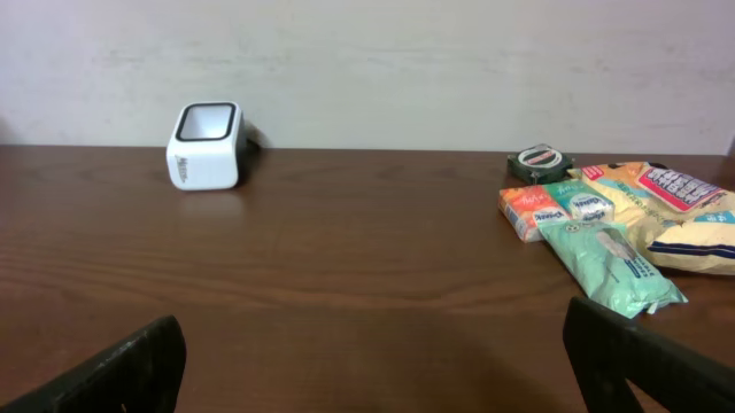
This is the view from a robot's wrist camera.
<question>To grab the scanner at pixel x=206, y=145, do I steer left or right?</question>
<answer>Left, that's it.</answer>
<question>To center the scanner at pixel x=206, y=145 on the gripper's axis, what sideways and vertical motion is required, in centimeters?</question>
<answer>Move 20.1 cm left and 5.4 cm down.</answer>
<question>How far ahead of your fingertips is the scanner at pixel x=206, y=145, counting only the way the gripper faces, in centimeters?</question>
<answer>That'd be 38.2 cm.</answer>
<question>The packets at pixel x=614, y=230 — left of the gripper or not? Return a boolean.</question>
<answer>false</answer>
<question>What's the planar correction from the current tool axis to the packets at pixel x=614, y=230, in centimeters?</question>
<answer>It's 24.4 cm right and 10.2 cm down in the gripper's frame.</answer>
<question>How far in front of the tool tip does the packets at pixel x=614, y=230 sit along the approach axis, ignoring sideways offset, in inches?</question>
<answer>I'd say 9.8 in.</answer>
